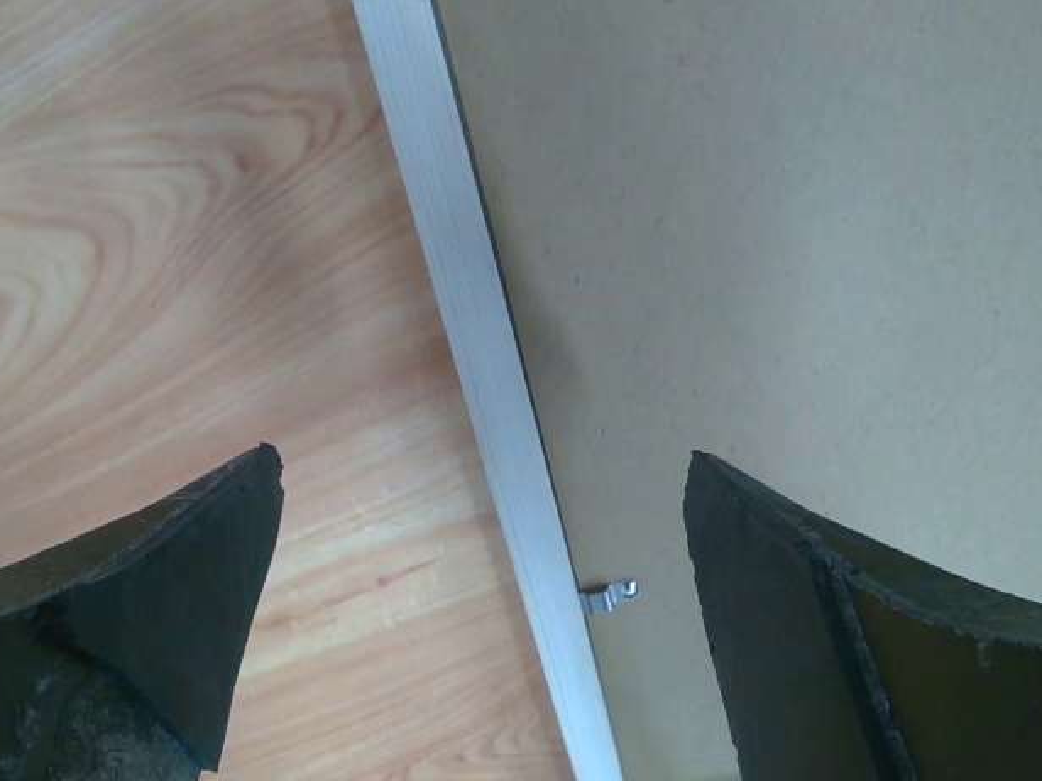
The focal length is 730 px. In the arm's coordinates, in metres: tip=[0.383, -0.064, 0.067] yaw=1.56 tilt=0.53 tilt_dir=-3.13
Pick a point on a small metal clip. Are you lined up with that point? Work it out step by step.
Small metal clip: at (601, 599)
Where the gripper would land: (483, 388)
Error right in the picture ≈ 0.037 m
Error up in the picture ≈ -0.071 m
Picture right, in the arm's axes = (cos(yaw), sin(yaw)) = (cos(1.56), sin(1.56)) = (0.011, 1.000)
Picture up, in the arm's axes = (-sin(yaw), cos(yaw)) = (-1.000, 0.011)
Move = error right × picture right + error up × picture up = 0.037 × (0.011, 1.000) + (-0.071) × (-1.000, 0.011) = (0.071, 0.036) m
Target = tip + move = (0.383, -0.064) + (0.071, 0.036) = (0.454, -0.028) m
Length of the move = √(0.071² + 0.036²) = 0.080 m
Lined up (within 0.02 m)? 0.080 ≥ 0.02, so no
